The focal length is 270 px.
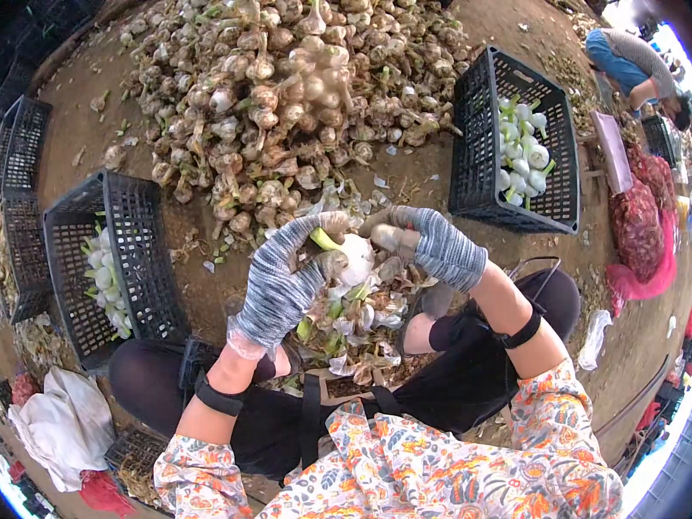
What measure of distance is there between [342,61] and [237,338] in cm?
50.7

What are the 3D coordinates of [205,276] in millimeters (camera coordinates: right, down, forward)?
(-365, 43, 624)

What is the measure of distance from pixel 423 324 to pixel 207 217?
596mm

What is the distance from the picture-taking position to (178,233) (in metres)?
0.607

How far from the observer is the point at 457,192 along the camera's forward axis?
2.065 ft

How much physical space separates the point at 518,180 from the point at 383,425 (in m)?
0.665

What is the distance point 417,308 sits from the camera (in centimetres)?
64.2

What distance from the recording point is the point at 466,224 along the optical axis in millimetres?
677

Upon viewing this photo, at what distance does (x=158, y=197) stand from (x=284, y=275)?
0.585 metres

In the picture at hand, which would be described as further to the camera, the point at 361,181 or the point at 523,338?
the point at 361,181

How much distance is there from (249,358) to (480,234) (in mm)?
678

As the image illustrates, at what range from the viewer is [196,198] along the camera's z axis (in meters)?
0.604

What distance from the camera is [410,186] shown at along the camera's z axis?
65.8cm

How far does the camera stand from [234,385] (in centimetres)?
23.6

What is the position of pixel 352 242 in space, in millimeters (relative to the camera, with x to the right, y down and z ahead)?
(7, -17, 270)

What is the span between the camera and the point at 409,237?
0.250 metres

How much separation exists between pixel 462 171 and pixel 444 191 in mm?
80

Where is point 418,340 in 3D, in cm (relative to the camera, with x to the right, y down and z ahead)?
(17.3, 19.1, 59.2)

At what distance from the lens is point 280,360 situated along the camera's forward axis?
0.562 meters
